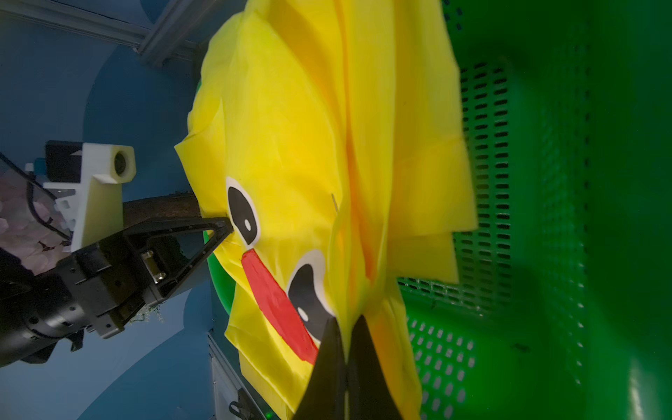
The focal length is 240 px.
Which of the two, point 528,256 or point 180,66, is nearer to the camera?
point 528,256

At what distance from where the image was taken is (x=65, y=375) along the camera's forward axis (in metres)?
0.497

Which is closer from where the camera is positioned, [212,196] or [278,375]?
[278,375]

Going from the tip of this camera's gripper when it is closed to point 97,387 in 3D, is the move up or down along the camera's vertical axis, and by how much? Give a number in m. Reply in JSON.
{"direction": "down", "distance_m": 0.343}

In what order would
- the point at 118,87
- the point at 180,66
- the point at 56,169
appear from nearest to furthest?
the point at 56,169 → the point at 118,87 → the point at 180,66

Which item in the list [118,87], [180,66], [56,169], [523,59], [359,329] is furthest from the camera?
[180,66]

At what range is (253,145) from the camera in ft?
0.424

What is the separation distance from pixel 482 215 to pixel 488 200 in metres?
0.012

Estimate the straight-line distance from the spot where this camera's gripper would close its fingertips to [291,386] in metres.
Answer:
0.113

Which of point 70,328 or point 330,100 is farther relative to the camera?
point 70,328

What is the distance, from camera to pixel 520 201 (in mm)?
158

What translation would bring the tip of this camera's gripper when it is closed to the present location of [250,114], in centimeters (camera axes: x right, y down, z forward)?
(-4.5, -9.5, 2.9)

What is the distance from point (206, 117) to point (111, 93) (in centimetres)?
47.0

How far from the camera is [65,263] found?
0.157 metres

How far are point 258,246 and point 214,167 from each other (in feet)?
0.341

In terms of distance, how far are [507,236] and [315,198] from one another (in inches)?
5.75

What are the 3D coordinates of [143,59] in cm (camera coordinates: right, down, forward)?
(-40.6, -28.6, 49.9)

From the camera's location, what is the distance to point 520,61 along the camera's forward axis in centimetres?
14.9

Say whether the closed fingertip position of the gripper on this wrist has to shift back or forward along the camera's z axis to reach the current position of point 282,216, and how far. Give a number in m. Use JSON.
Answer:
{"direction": "forward", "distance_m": 0.034}

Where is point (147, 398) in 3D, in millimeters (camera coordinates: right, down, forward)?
(-491, 477, 619)

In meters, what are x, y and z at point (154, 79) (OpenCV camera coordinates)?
(-0.400, -0.258, 0.522)

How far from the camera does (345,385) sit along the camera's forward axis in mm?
65

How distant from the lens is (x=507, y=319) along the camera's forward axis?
0.556 feet

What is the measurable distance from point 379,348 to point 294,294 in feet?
0.174

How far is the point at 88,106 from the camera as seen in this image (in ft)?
1.512

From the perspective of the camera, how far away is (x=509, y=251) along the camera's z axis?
0.165 m

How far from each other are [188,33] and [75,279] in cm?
39.5
